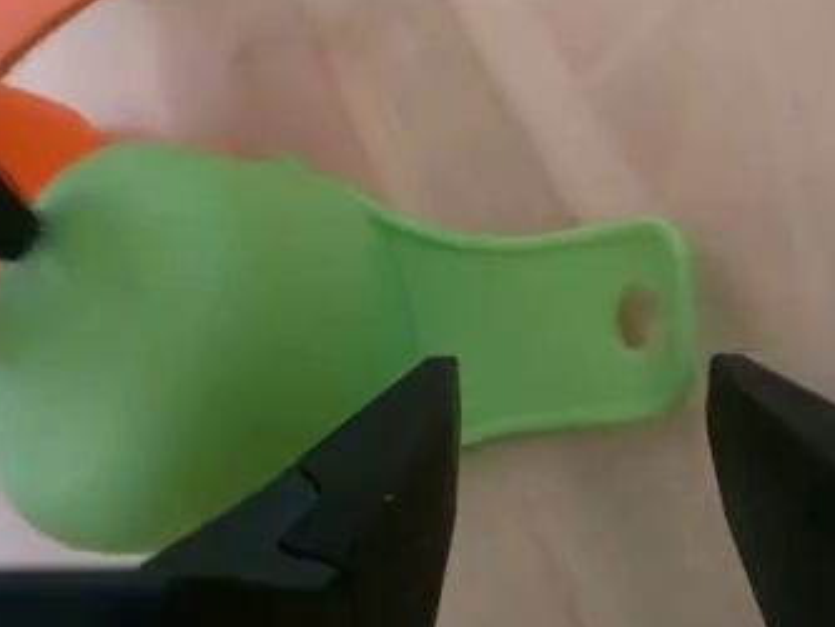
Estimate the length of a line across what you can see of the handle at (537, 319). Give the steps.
Physical span ≈ 3.2 cm
Opposite edges: (534, 238), (542, 428)
Apparent span = sqrt((542 - 534)^2 + (428 - 238)^2) = 190 px
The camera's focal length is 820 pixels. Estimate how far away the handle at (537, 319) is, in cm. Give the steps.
Depth = focal length * physical span / apparent span = 820 * 3.2 / 190 = 13.8 cm
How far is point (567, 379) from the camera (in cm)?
13.4
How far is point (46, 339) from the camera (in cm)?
13.7
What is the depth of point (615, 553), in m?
0.12
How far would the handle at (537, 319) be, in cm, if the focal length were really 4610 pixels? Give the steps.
Depth = focal length * physical span / apparent span = 4610 * 3.2 / 190 = 77.6 cm
